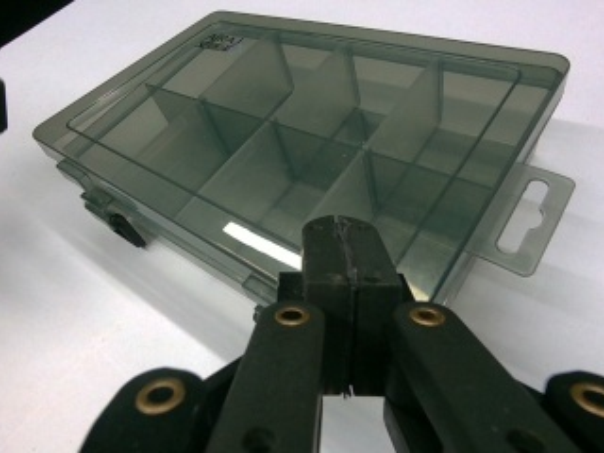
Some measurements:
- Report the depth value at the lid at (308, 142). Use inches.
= 6.8
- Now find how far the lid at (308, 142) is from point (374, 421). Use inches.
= 4.3
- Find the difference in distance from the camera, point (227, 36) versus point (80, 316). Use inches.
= 2.1
